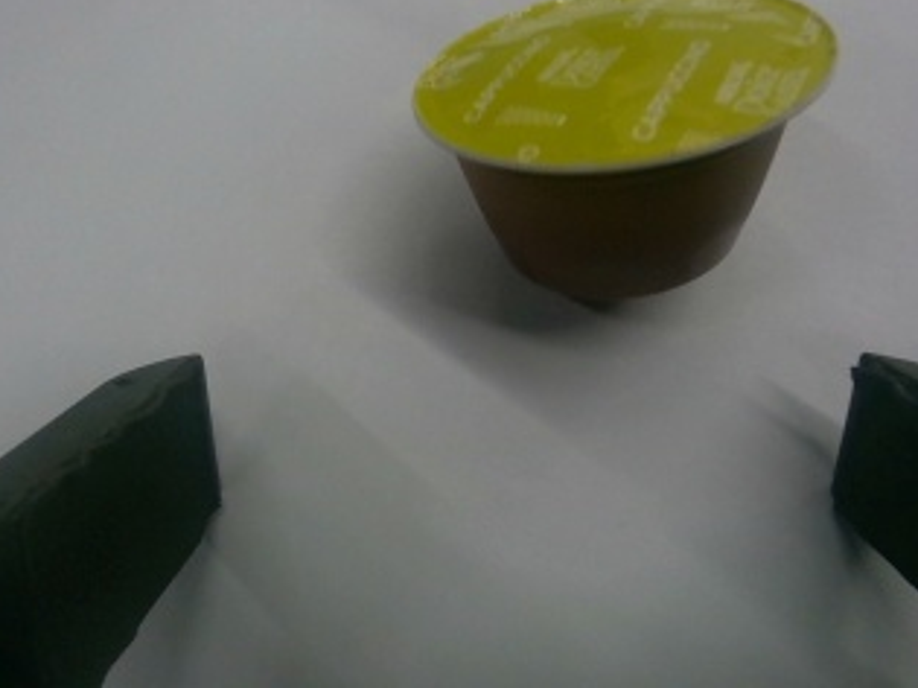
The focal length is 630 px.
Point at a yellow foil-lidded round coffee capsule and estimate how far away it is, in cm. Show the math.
Position in the image: (616, 80)
Edge pixels: (421, 80), (826, 80)
Apparent span = 826 - 421 = 405 px
Physical span ≈ 5.1 cm
Depth = focal length × physical span / apparent span = 630 × 5.1 / 405 = 7.9 cm
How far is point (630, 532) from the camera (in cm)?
9.4
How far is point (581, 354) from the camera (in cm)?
10.5
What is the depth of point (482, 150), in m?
0.07
